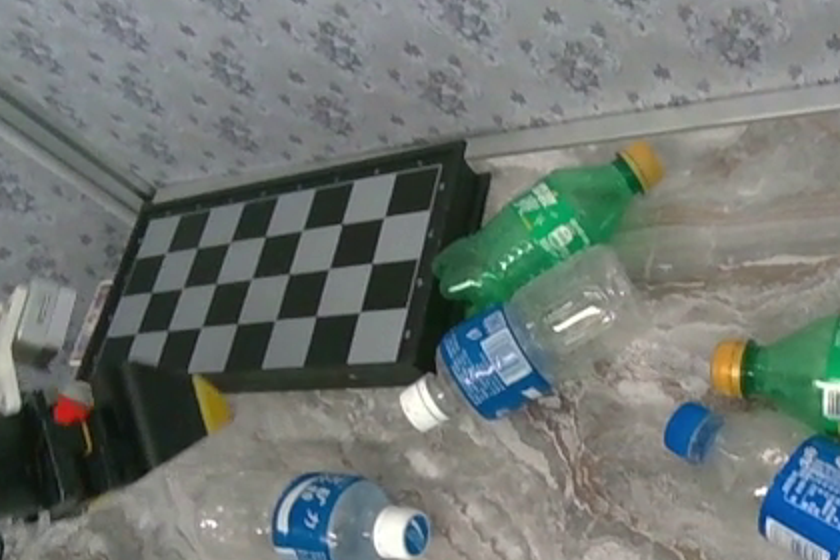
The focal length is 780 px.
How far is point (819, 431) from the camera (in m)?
0.383
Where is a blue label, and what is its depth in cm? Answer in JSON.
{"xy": [817, 499], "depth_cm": 35.1}
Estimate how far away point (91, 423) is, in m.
0.396
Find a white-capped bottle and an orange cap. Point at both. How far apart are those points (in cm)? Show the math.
White-capped bottle: pixel (507, 357), depth ≈ 45.7 cm
Orange cap: pixel (729, 357), depth ≈ 41.1 cm
Difference in the image plane ≈ 11.8 cm
Depth difference = 45.7 - 41.1 = 4.6 cm
Total distance = √(difference in the image plane² + depth difference²) = √(11.8² + 4.6²) = 12.7 cm
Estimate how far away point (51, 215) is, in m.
0.786
